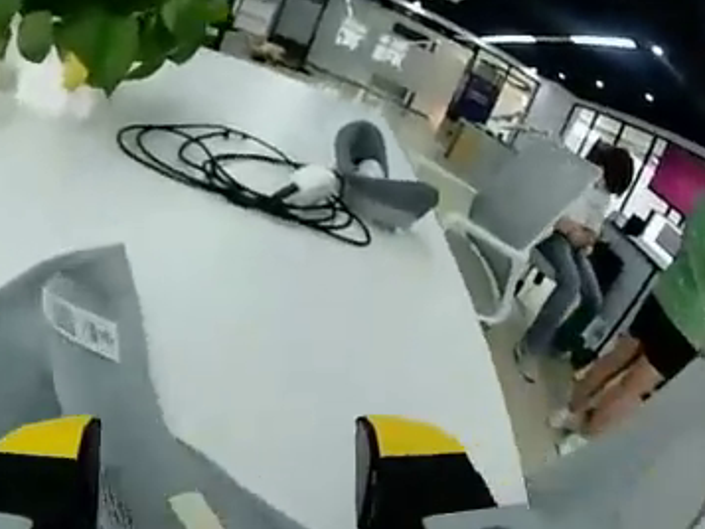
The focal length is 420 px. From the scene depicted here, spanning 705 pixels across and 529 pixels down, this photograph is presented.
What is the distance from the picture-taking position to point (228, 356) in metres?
0.25

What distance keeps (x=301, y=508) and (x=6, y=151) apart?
16.00 inches

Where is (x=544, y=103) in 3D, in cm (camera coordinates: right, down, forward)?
(317.2, -237.5, 577.6)

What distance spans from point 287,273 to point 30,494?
12.15 inches

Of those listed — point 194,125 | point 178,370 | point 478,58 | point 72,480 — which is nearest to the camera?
point 72,480

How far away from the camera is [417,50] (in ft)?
18.62

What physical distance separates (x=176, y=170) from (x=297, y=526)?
14.33 inches

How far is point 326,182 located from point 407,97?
6.13 m

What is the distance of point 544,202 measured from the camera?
117.5cm

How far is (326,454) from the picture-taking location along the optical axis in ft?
0.75

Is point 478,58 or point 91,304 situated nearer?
point 91,304

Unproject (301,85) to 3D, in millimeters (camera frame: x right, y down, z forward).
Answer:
(-154, -599, 1309)

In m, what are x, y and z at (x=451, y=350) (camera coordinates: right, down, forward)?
(0.097, 0.081, 0.386)

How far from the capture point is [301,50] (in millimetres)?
5617

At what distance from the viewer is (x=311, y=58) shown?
574.6cm

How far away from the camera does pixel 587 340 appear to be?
2.36 meters

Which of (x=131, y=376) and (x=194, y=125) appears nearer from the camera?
(x=131, y=376)

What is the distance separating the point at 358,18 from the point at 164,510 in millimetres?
6491

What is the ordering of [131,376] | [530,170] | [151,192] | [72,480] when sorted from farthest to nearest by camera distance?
1. [530,170]
2. [151,192]
3. [131,376]
4. [72,480]

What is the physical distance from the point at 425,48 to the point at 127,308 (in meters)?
6.45

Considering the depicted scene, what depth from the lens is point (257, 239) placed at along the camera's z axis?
38.4 centimetres

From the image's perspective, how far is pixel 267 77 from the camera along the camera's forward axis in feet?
3.92

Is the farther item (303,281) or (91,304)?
(303,281)
